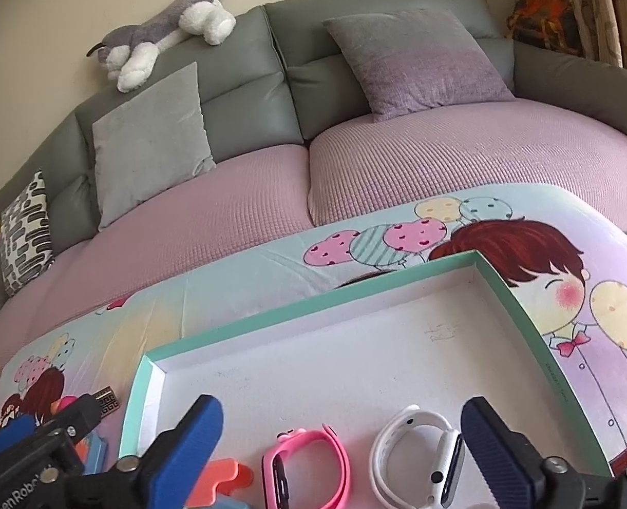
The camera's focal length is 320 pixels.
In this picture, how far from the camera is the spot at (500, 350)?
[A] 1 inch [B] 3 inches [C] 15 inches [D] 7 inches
D
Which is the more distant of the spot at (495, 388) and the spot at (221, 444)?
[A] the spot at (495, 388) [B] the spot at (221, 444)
B
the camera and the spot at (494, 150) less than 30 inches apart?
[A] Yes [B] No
A
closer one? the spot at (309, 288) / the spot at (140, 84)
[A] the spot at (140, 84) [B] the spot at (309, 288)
B
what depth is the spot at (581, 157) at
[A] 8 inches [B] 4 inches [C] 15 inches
C
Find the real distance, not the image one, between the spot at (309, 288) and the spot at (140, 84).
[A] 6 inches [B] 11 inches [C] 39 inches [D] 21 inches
C
